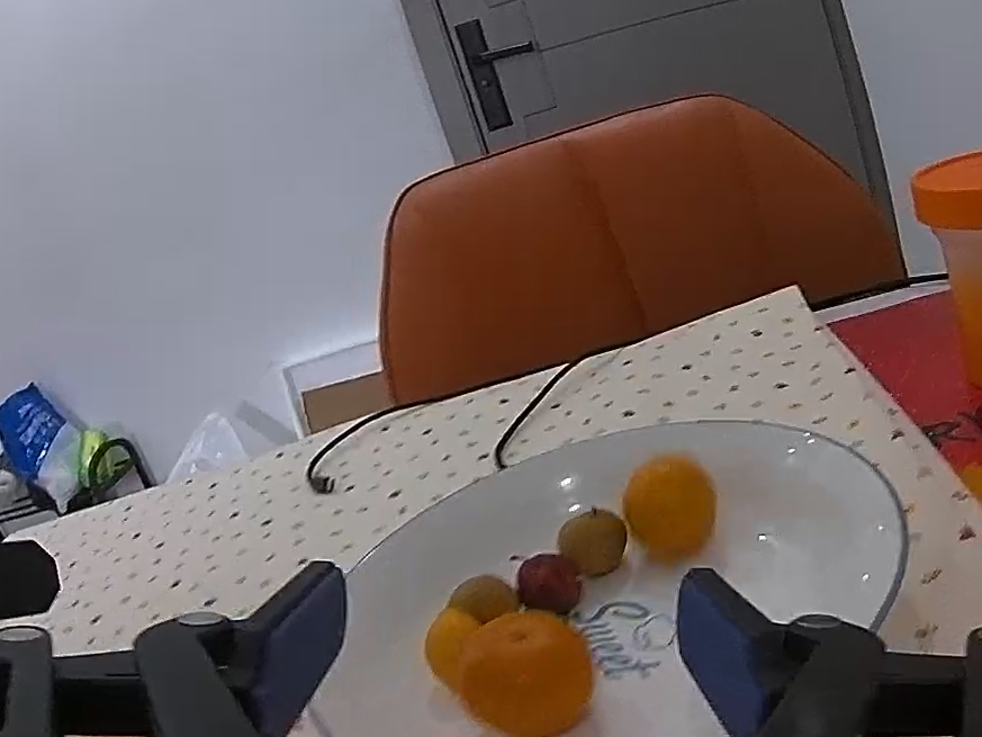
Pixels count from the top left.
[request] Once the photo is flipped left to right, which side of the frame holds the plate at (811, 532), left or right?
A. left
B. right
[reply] A.
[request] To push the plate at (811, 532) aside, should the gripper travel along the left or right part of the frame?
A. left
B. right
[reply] B.
